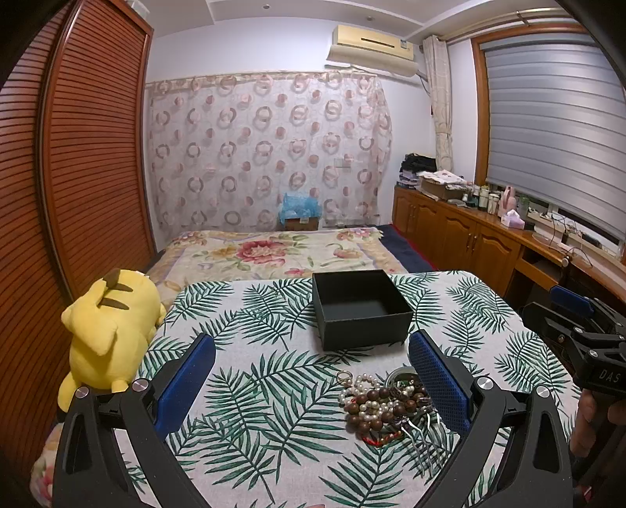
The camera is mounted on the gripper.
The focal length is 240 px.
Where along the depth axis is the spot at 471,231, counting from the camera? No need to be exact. Depth: 137 cm.
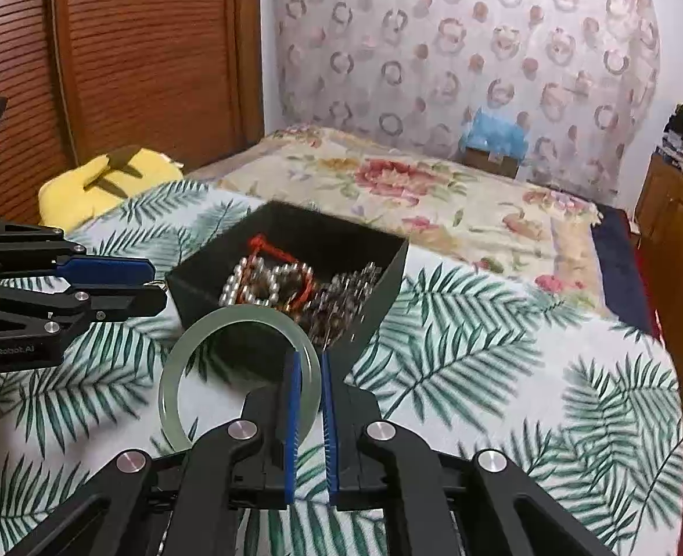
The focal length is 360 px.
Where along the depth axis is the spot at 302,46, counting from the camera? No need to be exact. Depth: 191 cm.
